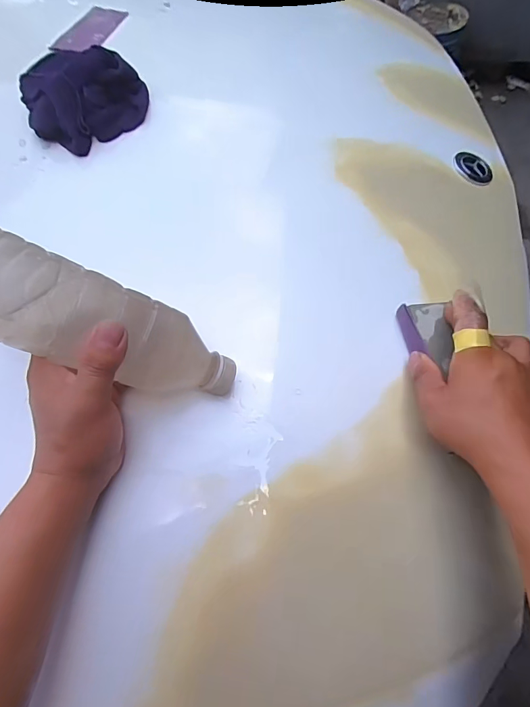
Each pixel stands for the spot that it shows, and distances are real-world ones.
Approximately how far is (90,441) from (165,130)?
1.342ft

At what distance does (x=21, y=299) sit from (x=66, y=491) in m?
0.125

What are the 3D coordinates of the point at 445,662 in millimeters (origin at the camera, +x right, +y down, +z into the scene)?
(141, 242, 311)

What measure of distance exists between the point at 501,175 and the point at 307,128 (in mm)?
264

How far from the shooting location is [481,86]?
2.129m

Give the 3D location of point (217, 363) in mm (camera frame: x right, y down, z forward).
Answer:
(-39, 9, 326)

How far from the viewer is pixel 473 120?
588 mm

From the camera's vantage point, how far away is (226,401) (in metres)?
0.341

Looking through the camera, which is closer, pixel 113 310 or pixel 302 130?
pixel 113 310

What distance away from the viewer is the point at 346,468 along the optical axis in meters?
0.334

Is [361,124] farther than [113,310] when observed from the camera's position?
Yes

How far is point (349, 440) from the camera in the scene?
1.118ft

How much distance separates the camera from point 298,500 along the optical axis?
0.321 metres

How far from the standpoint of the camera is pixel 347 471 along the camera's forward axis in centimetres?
33.3

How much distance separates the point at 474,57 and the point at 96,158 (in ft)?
8.090

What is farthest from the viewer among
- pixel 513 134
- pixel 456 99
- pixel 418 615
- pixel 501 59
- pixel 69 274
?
pixel 501 59

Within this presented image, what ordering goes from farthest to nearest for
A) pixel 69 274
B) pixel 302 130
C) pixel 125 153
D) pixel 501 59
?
pixel 501 59 → pixel 302 130 → pixel 125 153 → pixel 69 274

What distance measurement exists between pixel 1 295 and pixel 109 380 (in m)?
0.079

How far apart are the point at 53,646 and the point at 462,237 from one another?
1.781 ft

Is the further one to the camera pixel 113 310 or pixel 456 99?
pixel 456 99

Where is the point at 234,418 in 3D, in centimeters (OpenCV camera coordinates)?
(-2.6, 5.6, 33.9)

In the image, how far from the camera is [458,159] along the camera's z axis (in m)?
0.508

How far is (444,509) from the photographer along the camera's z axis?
1.075 feet
